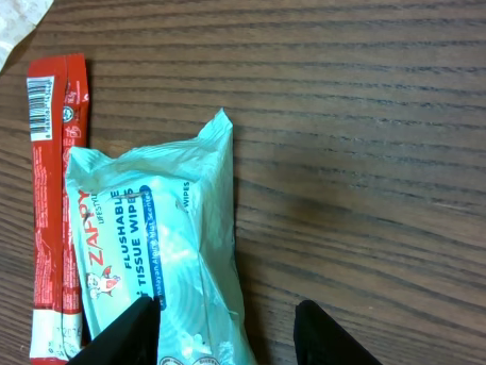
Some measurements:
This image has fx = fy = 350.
Q1. Relative to my gripper, is the red stick pack at [53, 192] on the left or the right?
A1. left

Q2. How much reach is still needed along the approach axis to get level with the red stick pack at [53, 192]?
A2. 0.078 m

